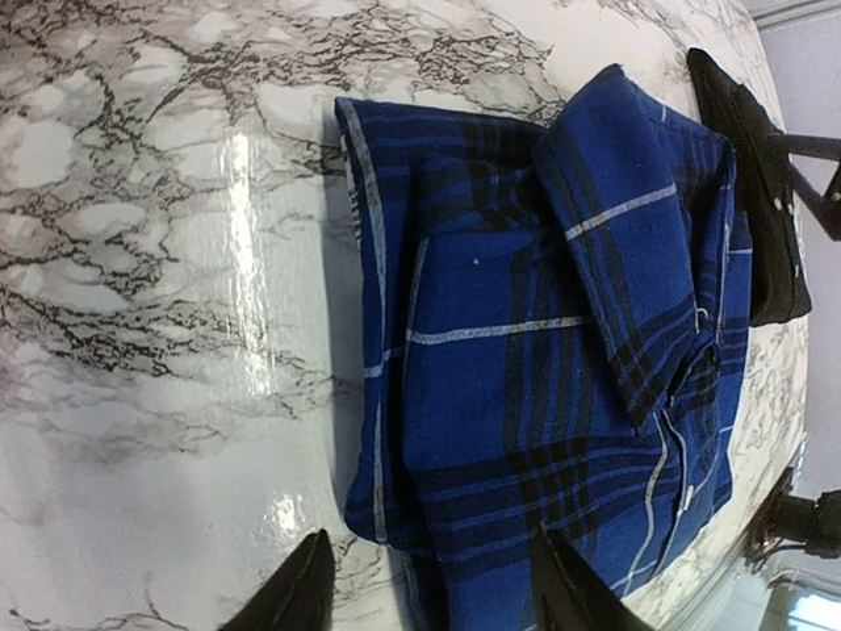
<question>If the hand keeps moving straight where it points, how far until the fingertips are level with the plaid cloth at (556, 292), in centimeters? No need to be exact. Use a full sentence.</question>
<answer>The plaid cloth at (556, 292) lies ahead of the gripper tips, along the gripper axis, by 7 cm.</answer>
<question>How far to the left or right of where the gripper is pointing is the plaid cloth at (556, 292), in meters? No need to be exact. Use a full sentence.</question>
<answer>The lateral shift required before the jaws line up with the plaid cloth at (556, 292) is 0.04 m right.</answer>
